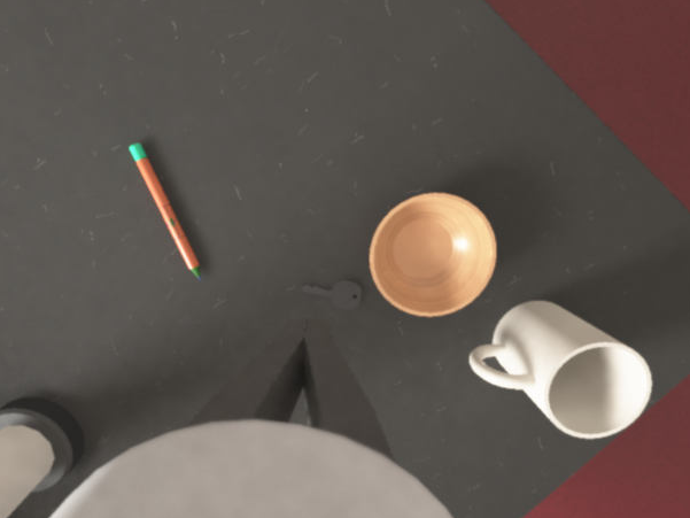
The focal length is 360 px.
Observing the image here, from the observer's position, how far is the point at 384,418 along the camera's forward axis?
358mm

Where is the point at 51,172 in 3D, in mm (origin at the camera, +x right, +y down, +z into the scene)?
(-247, -72, 288)

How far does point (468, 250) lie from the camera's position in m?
0.307

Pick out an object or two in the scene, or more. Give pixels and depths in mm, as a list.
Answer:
- pen (165, 208): 291 mm
- bowl (433, 254): 316 mm
- mug (582, 384): 318 mm

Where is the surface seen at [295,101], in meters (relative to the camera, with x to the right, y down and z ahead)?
(-0.040, -0.127, 0.284)

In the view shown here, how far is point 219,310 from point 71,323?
13.6 centimetres

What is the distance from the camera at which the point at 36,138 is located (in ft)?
0.921

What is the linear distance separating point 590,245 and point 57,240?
465 mm

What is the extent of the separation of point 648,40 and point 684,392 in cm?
95.6

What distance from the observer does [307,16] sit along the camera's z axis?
269 millimetres

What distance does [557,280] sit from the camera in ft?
1.086

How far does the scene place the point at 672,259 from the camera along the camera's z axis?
33.1cm

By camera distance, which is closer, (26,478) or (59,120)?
(59,120)

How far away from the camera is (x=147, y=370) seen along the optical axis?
1.098 feet

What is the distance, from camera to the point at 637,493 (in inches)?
45.97

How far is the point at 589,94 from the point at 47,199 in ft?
3.547
